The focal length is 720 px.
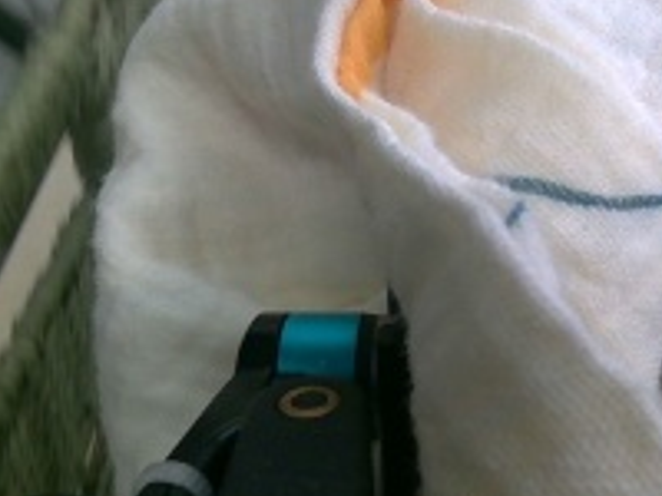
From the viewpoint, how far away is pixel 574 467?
2.50 inches

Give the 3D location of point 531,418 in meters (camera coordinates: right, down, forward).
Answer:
(0.019, 0.016, 0.065)

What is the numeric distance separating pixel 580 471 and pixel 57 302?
13.1 centimetres

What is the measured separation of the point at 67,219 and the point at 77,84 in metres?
0.03

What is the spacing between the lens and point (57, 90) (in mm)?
142

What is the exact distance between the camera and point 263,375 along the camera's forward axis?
0.270 feet

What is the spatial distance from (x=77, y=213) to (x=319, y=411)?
117 mm

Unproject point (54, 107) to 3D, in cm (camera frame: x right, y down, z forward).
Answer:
(-4.9, -2.5, 14.1)

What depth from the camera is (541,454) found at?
0.212 feet

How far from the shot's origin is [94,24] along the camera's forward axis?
0.518ft

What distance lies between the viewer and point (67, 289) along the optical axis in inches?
6.71

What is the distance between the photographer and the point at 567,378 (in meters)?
0.06

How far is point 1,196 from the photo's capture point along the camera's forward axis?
0.423ft

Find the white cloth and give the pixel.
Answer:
(537, 120)
